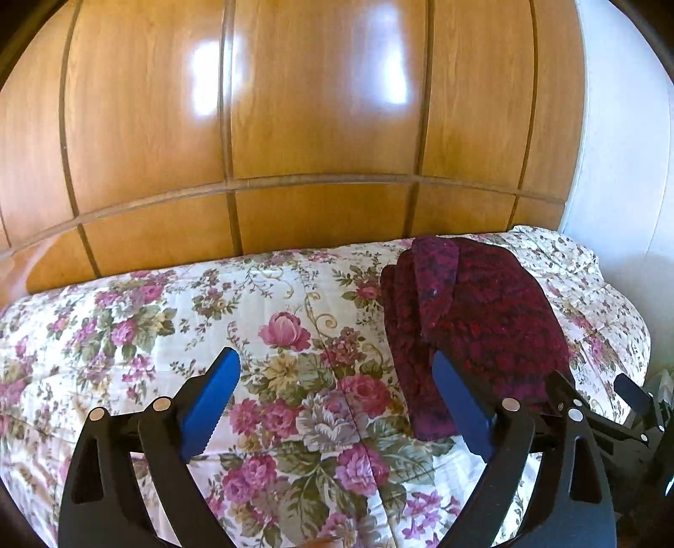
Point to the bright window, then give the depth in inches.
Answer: Bright window not found
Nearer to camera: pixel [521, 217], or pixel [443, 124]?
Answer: Pixel [443, 124]
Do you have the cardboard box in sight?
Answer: No
